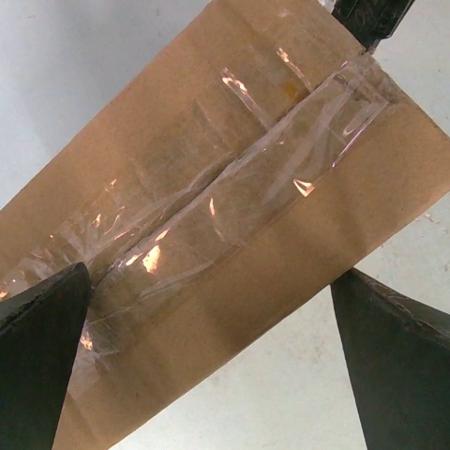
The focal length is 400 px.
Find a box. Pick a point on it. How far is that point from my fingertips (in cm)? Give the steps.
Where the fingertips would meet: at (209, 274), depth ≈ 14.9 cm
Box: at (262, 158), depth ≈ 12.5 cm
Forward = object depth − fingertip depth = 12.5 − 14.9 = -2.4 cm
Right of the fingertips ≈ 1.7 cm
Down from the fingertips ≈ -3.8 cm
Distance = √(forward² + right² + down²) = √((-2.4)² + 1.7² + (-3.8)²) = 4.8 cm
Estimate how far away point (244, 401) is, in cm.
25.2
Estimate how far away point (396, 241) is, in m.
0.23
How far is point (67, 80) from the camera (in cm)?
29.4
